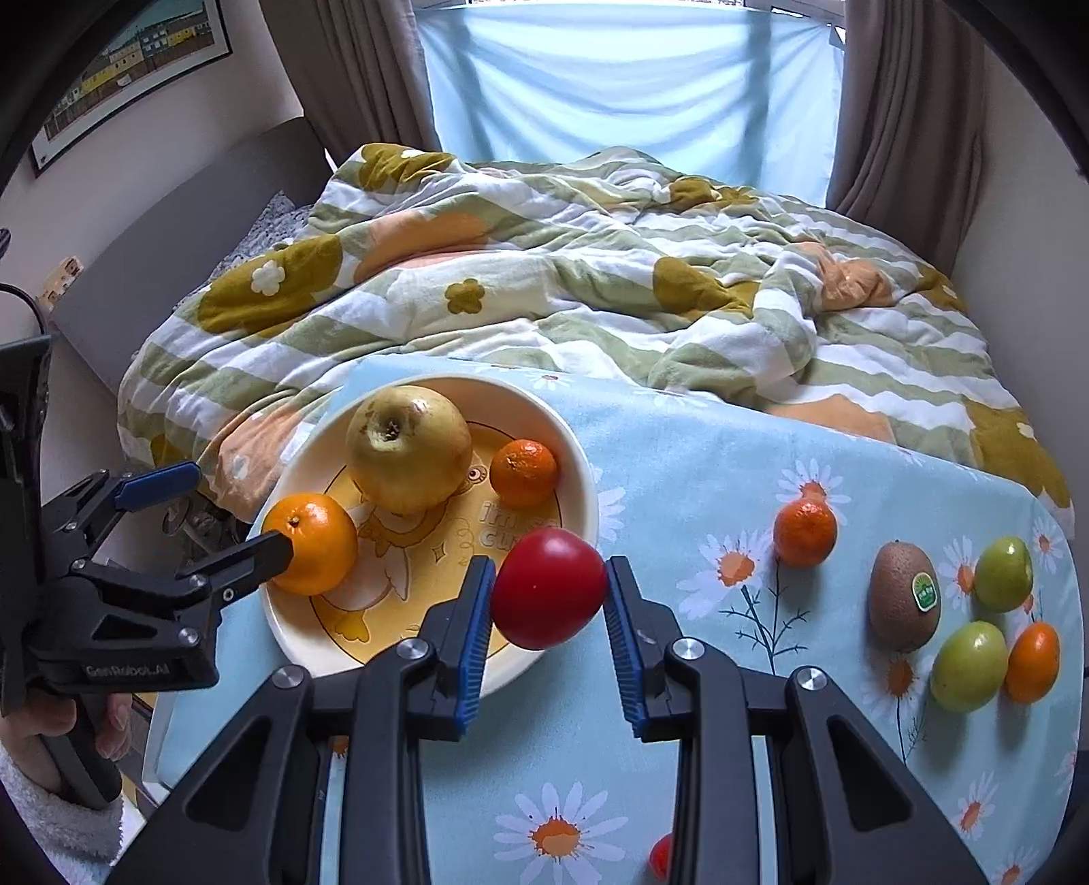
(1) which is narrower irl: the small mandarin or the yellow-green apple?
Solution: the small mandarin
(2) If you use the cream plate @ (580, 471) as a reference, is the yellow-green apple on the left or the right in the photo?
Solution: left
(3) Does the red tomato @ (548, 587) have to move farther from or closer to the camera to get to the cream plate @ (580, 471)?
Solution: farther
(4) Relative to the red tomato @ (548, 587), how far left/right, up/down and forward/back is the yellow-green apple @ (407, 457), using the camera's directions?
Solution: left 6.9 centimeters, up 3.4 centimeters and forward 10.0 centimeters
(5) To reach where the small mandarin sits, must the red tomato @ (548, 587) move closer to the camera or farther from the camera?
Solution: farther
